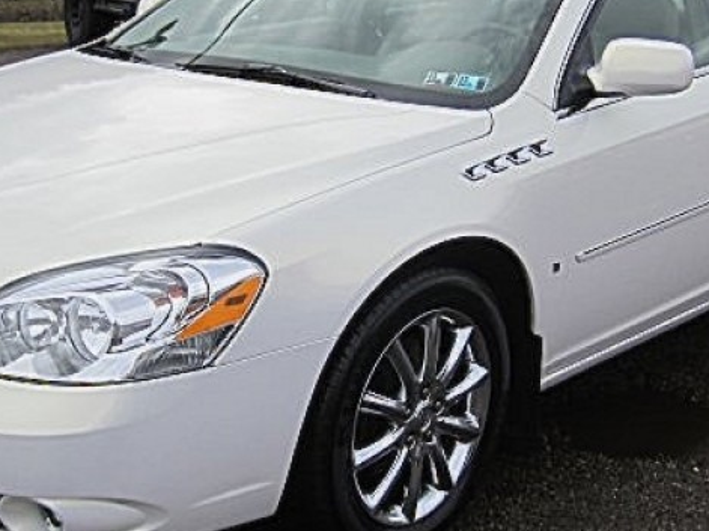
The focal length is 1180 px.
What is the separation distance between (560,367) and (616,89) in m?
0.82

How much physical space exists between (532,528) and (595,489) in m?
0.32

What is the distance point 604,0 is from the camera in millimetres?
3605

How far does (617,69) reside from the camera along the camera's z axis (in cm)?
325

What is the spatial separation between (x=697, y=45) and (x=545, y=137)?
1.04m

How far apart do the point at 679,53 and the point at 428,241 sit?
0.99m

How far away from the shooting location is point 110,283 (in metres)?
2.42

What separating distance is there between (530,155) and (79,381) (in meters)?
1.43

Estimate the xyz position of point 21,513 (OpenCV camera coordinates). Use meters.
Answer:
(-0.68, 0.51, 2.41)

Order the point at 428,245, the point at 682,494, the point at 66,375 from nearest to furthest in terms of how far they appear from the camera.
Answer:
the point at 66,375 → the point at 428,245 → the point at 682,494

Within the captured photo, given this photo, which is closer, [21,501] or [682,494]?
[21,501]

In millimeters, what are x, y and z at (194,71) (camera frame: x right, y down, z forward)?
(-505, -614, 3692)

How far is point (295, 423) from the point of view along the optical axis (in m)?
2.64

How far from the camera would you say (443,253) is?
294 cm

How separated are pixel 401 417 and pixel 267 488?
1.50ft

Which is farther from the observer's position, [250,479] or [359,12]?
[359,12]

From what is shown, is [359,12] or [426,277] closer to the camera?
[426,277]

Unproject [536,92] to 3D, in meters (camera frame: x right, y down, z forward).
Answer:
(0.51, -0.49, 3.31)

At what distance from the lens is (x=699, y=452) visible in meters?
3.69

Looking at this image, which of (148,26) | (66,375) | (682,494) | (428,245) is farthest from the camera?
(148,26)

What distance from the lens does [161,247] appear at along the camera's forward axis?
248cm

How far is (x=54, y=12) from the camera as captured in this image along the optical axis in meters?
26.5

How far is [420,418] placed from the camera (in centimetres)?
299
